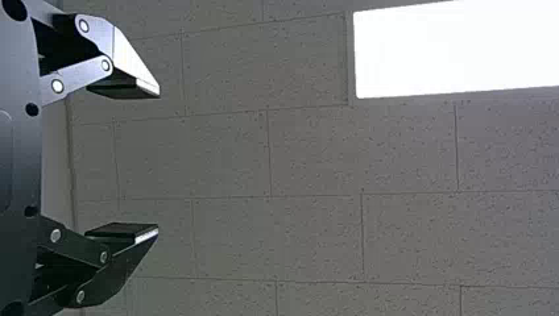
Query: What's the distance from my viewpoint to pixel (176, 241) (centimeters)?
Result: Depth: 103.9 centimeters.
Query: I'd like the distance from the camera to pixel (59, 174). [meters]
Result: It's roughly 1.049 meters from the lens.
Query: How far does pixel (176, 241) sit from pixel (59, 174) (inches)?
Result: approx 19.8 inches
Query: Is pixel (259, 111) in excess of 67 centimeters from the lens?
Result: Yes
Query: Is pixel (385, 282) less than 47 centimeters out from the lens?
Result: No
